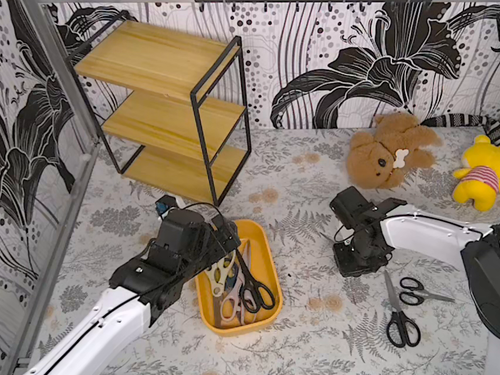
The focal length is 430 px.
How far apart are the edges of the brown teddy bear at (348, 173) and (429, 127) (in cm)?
23.1
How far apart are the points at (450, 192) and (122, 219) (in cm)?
82.2
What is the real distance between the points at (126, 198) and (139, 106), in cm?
23.8
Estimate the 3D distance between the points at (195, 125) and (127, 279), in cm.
35.7
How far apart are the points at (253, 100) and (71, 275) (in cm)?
63.1
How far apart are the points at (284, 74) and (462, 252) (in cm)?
73.4
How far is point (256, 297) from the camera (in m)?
0.90
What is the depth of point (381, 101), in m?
1.20
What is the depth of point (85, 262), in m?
0.98
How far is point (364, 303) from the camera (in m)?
0.91
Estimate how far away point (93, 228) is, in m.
1.04
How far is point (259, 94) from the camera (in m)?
1.19
